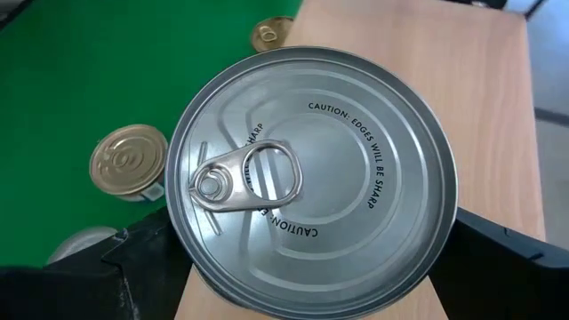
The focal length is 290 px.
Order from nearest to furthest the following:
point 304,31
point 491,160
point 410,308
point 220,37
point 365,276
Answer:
point 365,276 → point 410,308 → point 491,160 → point 304,31 → point 220,37

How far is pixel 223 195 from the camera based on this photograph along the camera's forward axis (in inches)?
3.27

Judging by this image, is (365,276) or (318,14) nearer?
(365,276)

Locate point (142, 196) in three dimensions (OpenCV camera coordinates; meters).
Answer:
(-0.155, 0.040, 0.317)

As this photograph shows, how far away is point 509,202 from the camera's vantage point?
17.9 cm

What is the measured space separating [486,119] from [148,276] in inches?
9.28

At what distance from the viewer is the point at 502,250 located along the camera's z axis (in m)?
0.065

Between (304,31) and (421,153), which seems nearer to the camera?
(421,153)

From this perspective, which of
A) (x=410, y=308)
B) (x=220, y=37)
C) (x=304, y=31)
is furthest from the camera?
(x=220, y=37)

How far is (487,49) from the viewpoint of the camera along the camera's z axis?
0.242 metres

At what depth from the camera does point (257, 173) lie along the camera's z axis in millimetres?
86

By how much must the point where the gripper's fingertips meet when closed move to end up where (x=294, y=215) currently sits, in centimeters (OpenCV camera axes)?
(-0.7, -0.3, -2.5)

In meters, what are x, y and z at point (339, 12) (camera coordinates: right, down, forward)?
(0.052, -0.139, 0.270)

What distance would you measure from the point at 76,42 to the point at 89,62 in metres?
0.059

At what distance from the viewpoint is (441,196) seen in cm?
8.3

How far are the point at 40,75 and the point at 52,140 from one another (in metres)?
0.134

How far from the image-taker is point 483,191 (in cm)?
18.3

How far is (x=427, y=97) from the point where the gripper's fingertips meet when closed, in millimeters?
163

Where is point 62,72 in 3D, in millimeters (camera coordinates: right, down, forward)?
(-336, -135, 436)

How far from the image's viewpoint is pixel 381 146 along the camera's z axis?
0.289 ft

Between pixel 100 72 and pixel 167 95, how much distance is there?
122 millimetres

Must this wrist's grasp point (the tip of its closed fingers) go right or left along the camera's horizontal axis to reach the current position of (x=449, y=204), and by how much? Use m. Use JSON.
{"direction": "right", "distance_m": 0.036}

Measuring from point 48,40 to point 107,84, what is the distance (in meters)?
0.158

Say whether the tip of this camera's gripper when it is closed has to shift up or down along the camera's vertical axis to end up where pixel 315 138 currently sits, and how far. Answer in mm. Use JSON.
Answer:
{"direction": "up", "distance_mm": 26}

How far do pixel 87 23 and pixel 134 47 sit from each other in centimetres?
11.4

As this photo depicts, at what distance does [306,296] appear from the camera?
7.7 centimetres
